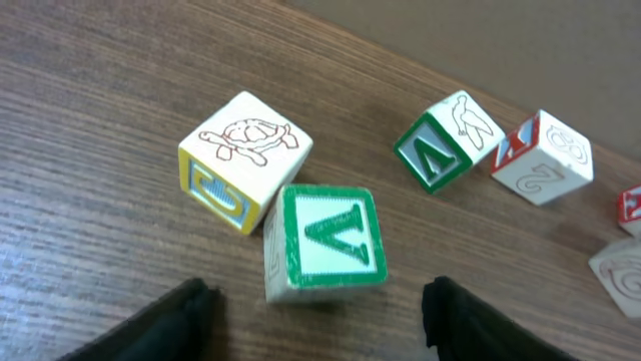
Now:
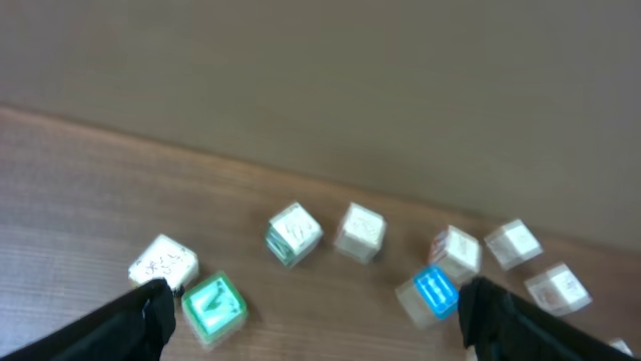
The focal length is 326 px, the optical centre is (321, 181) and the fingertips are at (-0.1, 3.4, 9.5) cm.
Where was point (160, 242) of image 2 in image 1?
[242, 104]
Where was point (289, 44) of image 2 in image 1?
out of view
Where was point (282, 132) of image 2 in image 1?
out of view
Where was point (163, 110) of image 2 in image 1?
out of view
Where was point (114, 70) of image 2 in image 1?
out of view
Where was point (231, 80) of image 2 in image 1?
out of view
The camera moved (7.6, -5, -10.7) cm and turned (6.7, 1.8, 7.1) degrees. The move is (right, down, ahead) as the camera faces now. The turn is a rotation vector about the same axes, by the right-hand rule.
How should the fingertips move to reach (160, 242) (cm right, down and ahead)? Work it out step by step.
Same point in image 1: (242, 104)
Lens distortion: small
Without the rotation = (242, 104) rotated by (-6.7, -1.8, -7.1) degrees = (226, 154)
Parallax in y = 154 - 242 = -88 px
Pixels from centre = 154 - 181 = -27 px
Depth = (focal length * move down - pixels from centre * move ahead) / parallax = (326 * (-5) - (-27) * (-10.7)) / (-88) = (-1630 - 288.9) / (-88) = -1918.9 / (-88) = 21.8 cm
Right of the camera = (x - centre x) * depth / focal length = (160 - 321) * 21.8 / 326 = -10.8 cm
Down from the camera = (y - centre y) * depth / focal length = (242 - 181) * 21.8 / 326 = 4.1 cm
Offset = (right, down, depth) - fingertips = (-10.8, 4.1, 21.8) - (-0.1, 3.4, 9.5) = (-10.7, 0.7, 12.3) cm
If I closed now, would that point be between the fingertips? no
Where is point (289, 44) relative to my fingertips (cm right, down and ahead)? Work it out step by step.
Same point in image 1: out of view, so can't triangulate
Depth by eye: about 22.0 cm
Right of the camera = (x - centre x) * depth / focal length = (289 - 321) * 22.0 / 326 = -2.2 cm
Down from the camera = (y - centre y) * depth / focal length = (44 - 181) * 22.0 / 326 = -9.2 cm
Offset = (right, down, depth) - fingertips = (-2.2, -9.2, 22.0) - (-0.1, 3.4, 9.5) = (-2.1, -12.6, 12.5) cm
If I closed now, would that point be between the fingertips? no
